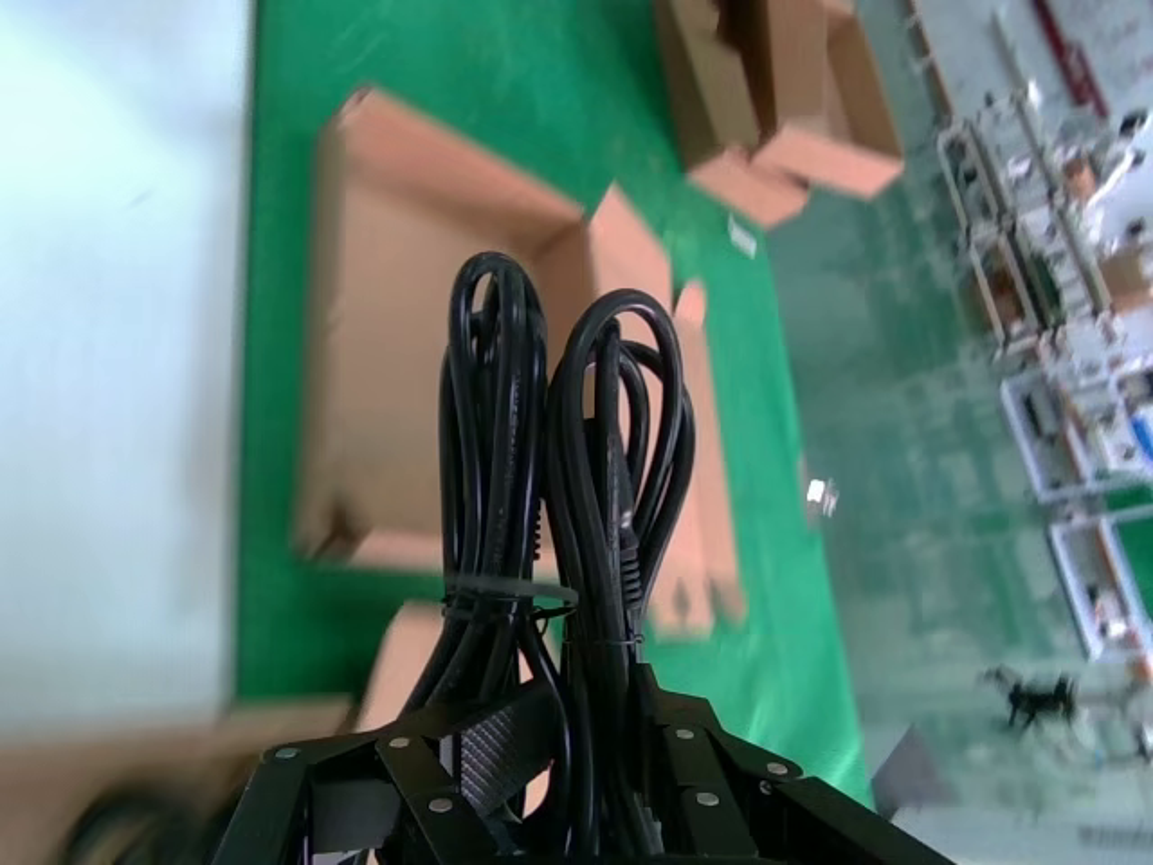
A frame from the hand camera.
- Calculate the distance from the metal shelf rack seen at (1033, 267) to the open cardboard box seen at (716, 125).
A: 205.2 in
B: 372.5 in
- A
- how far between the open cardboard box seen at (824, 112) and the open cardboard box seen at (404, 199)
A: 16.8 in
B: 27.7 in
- A
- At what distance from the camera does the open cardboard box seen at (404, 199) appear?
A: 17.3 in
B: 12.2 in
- A
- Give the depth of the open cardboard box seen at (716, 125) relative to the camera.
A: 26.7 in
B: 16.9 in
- A
